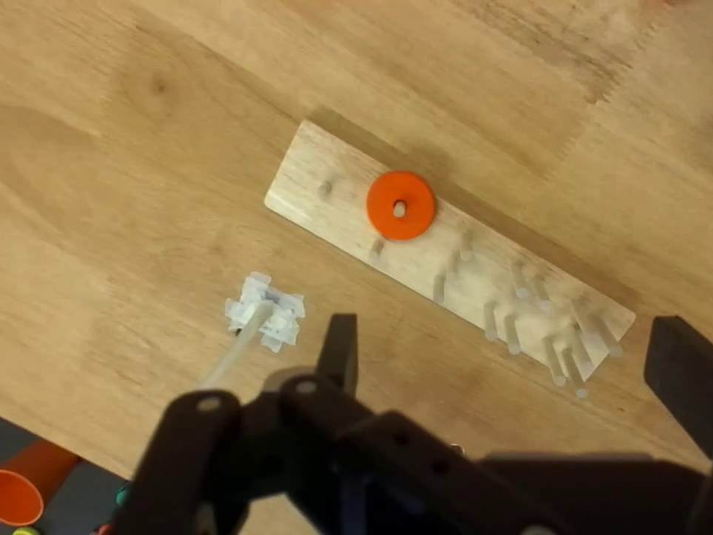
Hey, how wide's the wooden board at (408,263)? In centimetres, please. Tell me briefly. Width-wise, the wooden board at (408,263) comes in at 5.4 cm.
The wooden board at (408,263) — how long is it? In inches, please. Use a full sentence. The real-world length of the wooden board at (408,263) comes to approximately 8.5 in.
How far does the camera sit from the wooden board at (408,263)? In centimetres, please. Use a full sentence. The z-distance from the camera to the wooden board at (408,263) is 31.1 cm.
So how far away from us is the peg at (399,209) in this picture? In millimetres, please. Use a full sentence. The peg at (399,209) has a depth from the camera of 285 mm.
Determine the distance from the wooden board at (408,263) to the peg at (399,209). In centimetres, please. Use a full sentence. The direct distance between the wooden board at (408,263) and the peg at (399,209) works out to 3.9 cm.
